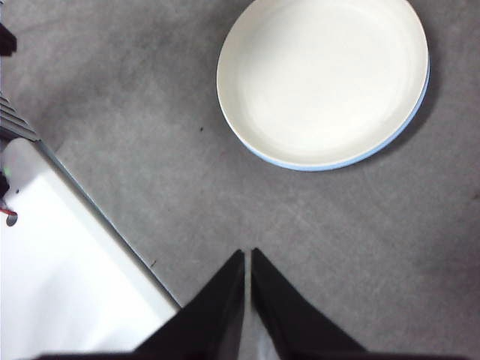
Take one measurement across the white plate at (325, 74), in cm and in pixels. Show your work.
True size ≈ 20.2 cm
Edge pixels: (217, 85), (427, 85)
Apparent size = 427 − 217 = 210 px
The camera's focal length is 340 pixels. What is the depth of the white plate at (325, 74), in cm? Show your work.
Distance from the camera = focal length × true size ÷ apparent size = 340 × 20.2 ÷ 210 = 32.7 cm
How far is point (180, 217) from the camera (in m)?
0.37
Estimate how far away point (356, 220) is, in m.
0.31
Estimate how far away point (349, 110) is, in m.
0.33
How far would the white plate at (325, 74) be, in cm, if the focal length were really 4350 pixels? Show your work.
Distance from the camera = focal length × true size ÷ apparent size = 4350 × 20.2 ÷ 210 = 418.4 cm
